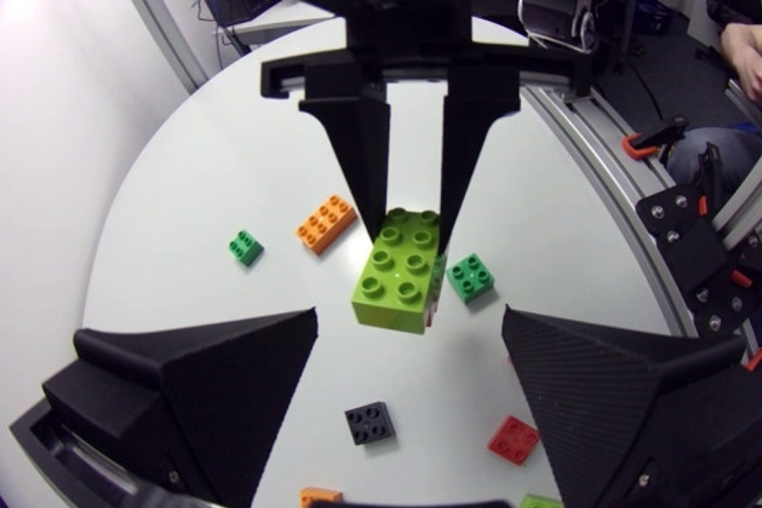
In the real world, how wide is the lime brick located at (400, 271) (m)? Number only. 0.032
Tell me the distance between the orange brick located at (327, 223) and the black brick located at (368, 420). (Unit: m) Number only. 0.198
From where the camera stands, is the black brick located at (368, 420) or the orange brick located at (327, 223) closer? black brick
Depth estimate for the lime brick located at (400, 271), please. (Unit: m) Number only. 0.143
